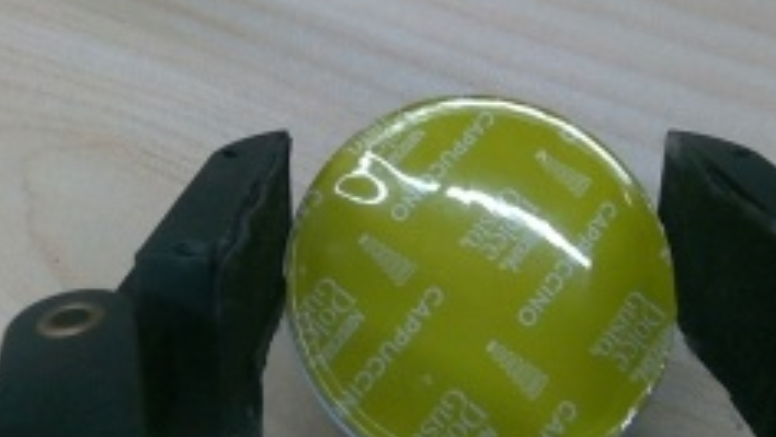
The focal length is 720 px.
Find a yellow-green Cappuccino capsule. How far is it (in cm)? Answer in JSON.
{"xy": [485, 290], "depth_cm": 7.9}
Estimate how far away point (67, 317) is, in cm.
6.4
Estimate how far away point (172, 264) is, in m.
0.065
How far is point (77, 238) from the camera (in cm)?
13.7
